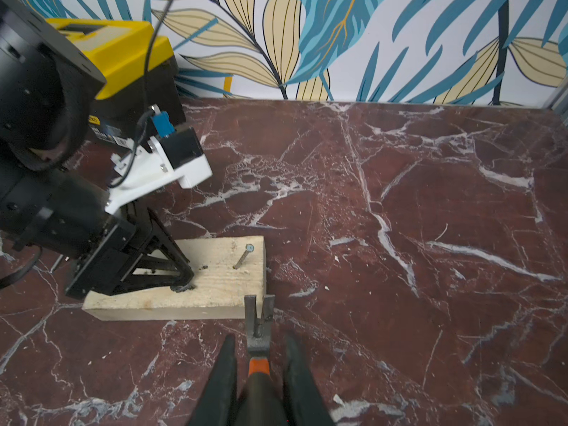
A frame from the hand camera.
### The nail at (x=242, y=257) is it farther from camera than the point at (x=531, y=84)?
Nope.

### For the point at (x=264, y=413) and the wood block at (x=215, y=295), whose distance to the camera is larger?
The wood block at (x=215, y=295).

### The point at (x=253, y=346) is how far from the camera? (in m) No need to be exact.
0.09 m.

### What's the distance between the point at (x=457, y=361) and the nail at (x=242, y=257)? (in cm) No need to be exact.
23 cm.

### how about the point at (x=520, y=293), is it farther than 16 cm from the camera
Yep.

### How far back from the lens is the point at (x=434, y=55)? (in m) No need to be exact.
0.50 m.

